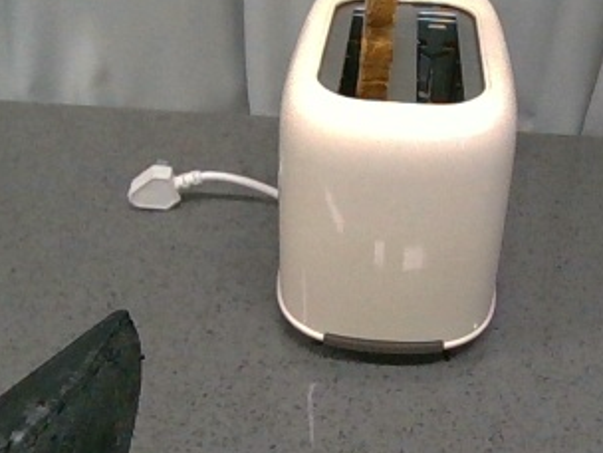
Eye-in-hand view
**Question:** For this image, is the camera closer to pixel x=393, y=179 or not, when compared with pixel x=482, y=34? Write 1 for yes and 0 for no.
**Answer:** 1

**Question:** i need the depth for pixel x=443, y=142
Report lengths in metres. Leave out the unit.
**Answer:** 0.388

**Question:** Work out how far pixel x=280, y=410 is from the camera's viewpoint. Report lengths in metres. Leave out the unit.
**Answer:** 0.449

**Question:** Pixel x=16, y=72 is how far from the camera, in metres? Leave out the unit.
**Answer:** 0.761

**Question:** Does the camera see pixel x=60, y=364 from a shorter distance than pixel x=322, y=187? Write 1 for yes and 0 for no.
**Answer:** 1

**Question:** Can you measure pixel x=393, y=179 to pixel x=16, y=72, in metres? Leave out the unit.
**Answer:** 0.492

